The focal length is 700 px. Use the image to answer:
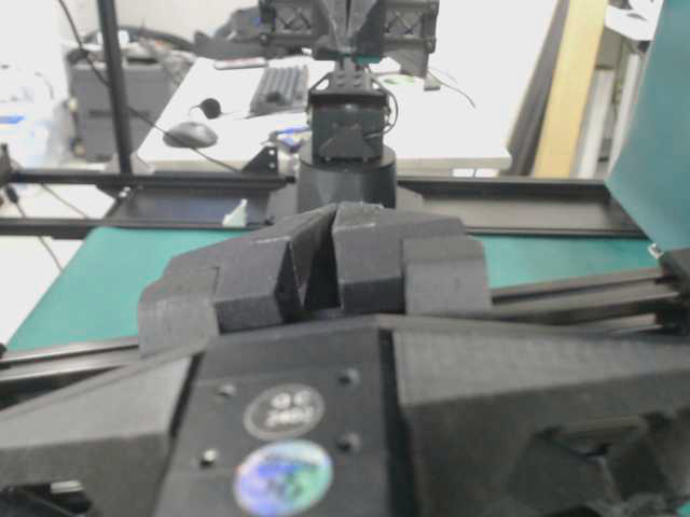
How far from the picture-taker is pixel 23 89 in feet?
6.935

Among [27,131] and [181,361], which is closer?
[181,361]

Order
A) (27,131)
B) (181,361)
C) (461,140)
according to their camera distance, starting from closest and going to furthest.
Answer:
(181,361) < (461,140) < (27,131)

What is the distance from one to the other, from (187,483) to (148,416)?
1.2 centimetres

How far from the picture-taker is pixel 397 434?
8.2cm

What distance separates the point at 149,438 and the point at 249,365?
16 millimetres

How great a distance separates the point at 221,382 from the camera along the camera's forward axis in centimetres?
9.2

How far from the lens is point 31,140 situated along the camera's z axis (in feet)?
6.979

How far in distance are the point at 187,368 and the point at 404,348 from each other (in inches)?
1.17

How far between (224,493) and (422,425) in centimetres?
2.4

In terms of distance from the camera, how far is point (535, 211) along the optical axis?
2.539 feet

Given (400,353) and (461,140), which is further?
(461,140)

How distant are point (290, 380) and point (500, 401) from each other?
0.027 metres

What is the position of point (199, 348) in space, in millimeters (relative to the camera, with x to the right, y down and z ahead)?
(-20, 11, 99)

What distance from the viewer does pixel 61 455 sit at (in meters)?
0.087

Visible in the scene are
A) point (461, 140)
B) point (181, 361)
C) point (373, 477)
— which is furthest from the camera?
point (461, 140)

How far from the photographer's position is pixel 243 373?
9.3 cm

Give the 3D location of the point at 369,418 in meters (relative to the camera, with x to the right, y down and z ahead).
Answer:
(0.003, 0.018, 0.083)

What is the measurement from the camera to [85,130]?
2.183 meters

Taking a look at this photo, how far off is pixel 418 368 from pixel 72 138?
2.329m

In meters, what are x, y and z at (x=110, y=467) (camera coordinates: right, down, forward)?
(-0.029, 0.025, 0.087)

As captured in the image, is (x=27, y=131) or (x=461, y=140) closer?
(x=461, y=140)

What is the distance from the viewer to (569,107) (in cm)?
114.8
